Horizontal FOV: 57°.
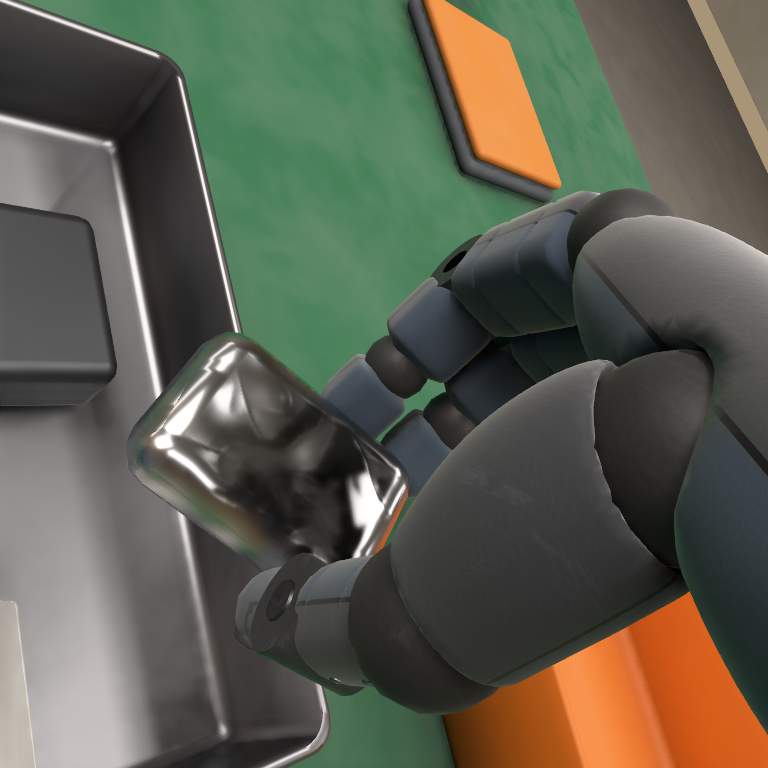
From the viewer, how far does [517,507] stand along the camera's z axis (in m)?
0.07

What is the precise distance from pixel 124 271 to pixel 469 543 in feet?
0.68

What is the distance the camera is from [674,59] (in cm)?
497.6

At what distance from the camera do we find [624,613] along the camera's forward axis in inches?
2.94

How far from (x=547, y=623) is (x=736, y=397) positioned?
0.101 feet

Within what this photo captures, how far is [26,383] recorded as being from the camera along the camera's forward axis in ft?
0.62

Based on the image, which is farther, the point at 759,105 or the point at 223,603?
the point at 759,105

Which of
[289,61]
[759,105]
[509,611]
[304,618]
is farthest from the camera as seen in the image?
[759,105]

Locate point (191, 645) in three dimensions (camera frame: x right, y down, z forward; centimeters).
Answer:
(-5.8, 7.9, 21.6)

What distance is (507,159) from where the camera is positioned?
45.8 cm

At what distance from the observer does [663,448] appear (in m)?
0.07

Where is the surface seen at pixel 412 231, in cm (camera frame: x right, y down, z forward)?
(1.6, -8.3, 38.9)

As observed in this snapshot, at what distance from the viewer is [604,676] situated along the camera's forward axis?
350 millimetres

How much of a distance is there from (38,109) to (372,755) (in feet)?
0.82

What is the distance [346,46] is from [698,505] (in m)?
0.41

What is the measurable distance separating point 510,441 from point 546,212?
63 millimetres

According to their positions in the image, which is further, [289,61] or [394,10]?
[394,10]

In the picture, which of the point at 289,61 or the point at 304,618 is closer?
the point at 304,618

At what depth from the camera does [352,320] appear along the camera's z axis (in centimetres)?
32.8

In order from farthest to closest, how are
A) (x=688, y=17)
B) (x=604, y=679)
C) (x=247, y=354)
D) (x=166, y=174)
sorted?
(x=688, y=17) → (x=604, y=679) → (x=166, y=174) → (x=247, y=354)

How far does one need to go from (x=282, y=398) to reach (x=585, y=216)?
66 mm

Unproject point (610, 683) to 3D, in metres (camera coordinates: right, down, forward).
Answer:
(0.111, 0.147, 0.351)

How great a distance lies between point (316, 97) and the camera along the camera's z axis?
376 mm
